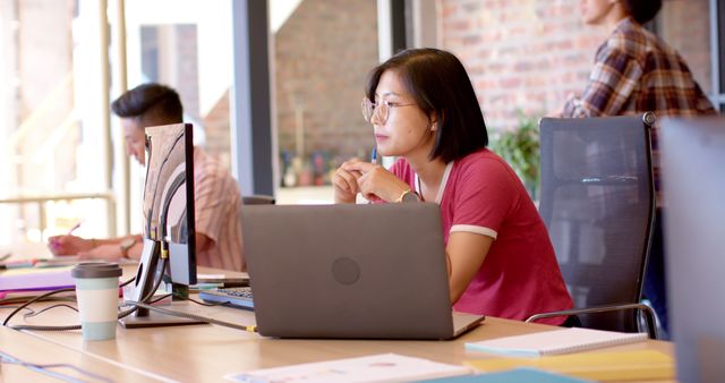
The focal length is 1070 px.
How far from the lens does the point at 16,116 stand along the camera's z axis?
546cm

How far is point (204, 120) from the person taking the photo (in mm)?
7234

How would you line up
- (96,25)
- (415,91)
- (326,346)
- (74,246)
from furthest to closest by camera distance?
(96,25) → (74,246) → (415,91) → (326,346)

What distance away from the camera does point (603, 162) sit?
2.65m

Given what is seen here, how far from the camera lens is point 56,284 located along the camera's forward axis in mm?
2549

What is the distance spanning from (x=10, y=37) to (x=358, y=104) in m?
2.47

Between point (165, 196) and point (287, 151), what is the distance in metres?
4.57

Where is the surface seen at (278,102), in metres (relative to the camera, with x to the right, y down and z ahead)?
(-0.54, -0.57, 6.86)

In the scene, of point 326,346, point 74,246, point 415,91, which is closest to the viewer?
point 326,346

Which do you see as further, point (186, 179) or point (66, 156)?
point (66, 156)

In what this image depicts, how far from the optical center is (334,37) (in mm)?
7172

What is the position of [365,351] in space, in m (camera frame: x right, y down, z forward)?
(0.00, 0.25, 1.67)

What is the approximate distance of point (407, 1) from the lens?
231 inches

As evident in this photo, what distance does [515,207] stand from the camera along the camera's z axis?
2.37m

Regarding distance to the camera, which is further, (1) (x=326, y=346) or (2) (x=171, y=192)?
(2) (x=171, y=192)

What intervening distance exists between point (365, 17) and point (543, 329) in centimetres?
549

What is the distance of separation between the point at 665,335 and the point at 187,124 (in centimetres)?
224

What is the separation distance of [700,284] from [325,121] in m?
6.13

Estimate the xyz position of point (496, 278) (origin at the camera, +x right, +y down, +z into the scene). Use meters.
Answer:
(0.30, 0.19, 2.36)

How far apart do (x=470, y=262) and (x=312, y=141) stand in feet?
15.6

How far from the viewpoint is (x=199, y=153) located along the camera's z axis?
3.56 m

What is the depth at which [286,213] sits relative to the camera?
1778 mm

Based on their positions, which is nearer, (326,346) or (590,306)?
(326,346)
